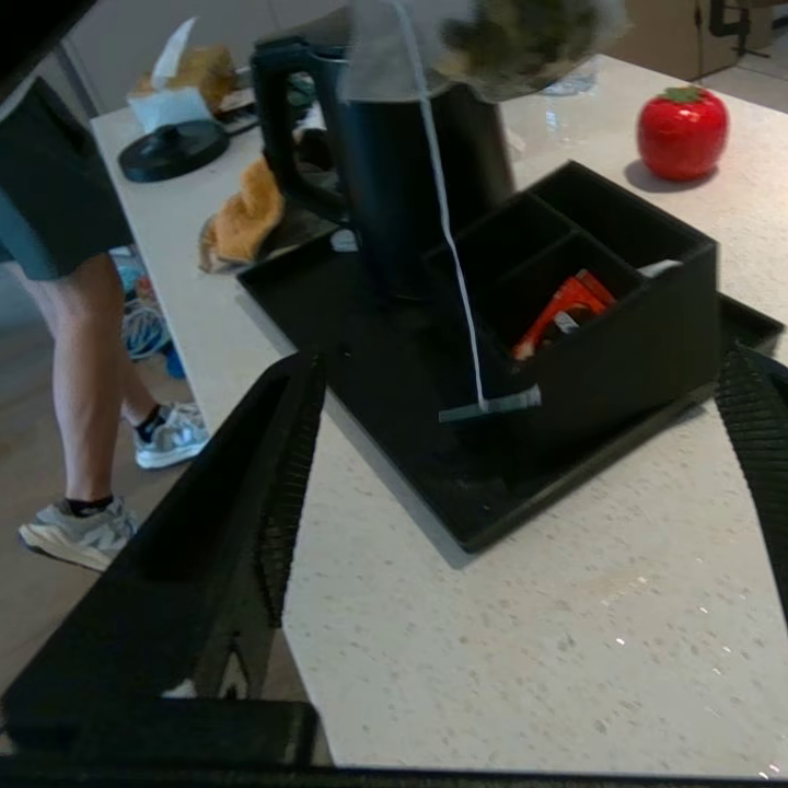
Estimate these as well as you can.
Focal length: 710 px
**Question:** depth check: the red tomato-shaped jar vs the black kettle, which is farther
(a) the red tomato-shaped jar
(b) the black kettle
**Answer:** a

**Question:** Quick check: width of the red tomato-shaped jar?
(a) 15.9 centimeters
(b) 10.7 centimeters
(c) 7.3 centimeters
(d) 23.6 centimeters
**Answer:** c

